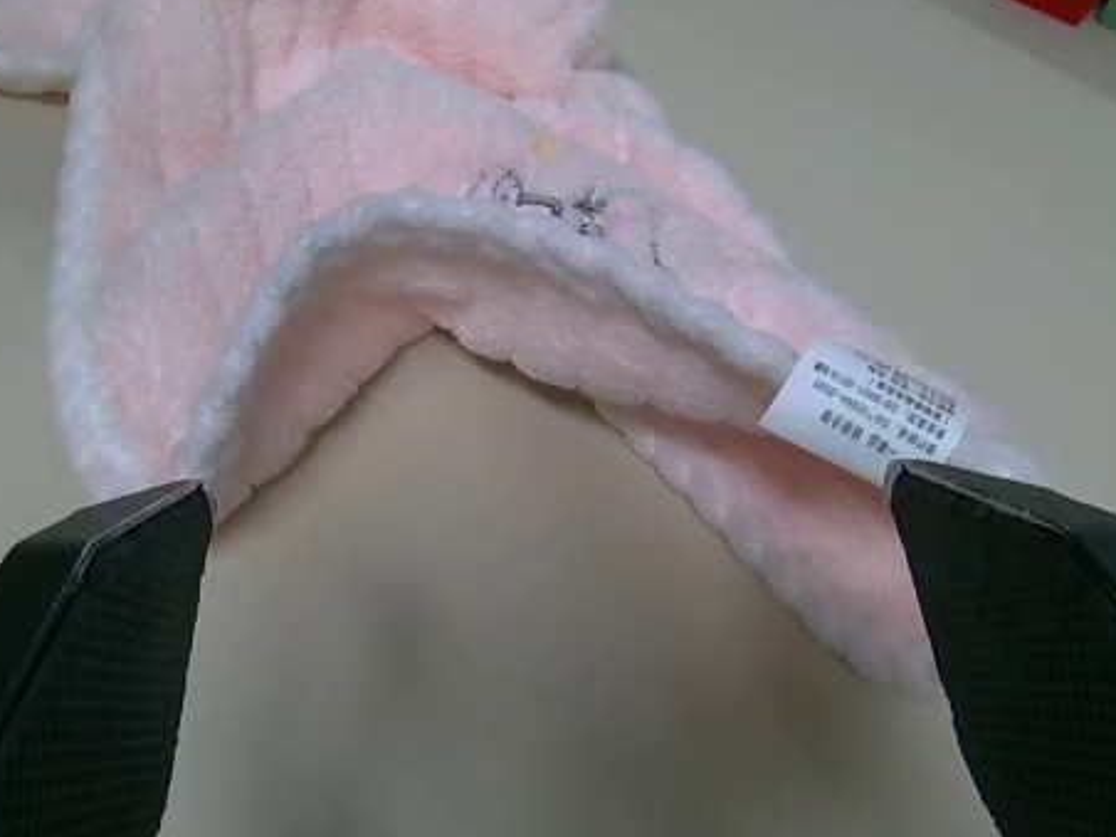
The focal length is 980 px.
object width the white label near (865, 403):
17 mm
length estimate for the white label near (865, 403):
25 mm
